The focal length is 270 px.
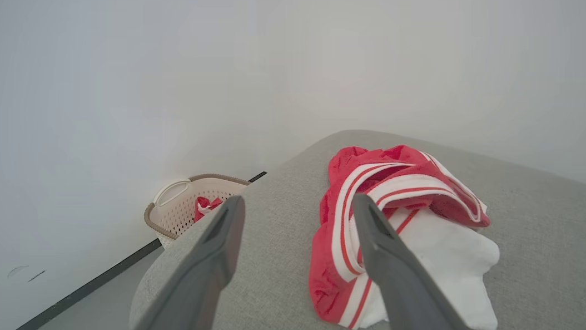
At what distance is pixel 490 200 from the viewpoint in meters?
0.312

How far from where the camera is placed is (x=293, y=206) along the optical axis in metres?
0.337

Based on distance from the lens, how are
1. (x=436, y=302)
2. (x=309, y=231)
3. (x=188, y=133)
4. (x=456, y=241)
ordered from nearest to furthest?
(x=436, y=302) → (x=456, y=241) → (x=309, y=231) → (x=188, y=133)

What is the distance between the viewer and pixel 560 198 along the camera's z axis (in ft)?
1.012

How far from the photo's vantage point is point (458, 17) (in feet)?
1.588

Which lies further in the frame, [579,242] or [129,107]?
[129,107]

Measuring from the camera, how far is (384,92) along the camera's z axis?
628mm

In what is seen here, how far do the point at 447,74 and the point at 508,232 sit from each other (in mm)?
380

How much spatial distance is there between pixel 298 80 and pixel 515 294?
26.15 inches

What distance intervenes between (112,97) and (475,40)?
0.732 metres

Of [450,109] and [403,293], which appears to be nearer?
[403,293]

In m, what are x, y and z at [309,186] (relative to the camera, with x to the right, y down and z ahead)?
(0.022, 0.029, 0.365)

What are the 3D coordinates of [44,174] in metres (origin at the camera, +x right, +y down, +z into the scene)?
(-0.492, 0.019, 0.543)

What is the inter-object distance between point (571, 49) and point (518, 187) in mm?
299

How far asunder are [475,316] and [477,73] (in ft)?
1.546

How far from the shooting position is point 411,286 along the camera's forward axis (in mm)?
66

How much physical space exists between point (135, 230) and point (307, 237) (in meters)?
0.643

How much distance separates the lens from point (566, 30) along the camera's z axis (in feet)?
1.344

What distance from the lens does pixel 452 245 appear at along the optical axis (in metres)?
0.227

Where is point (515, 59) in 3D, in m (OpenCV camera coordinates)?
(0.401, -0.191, 0.465)

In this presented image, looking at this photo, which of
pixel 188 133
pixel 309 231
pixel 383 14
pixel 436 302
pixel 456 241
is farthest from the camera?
pixel 188 133

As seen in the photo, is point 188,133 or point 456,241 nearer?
point 456,241

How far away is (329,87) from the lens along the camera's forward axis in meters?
0.710
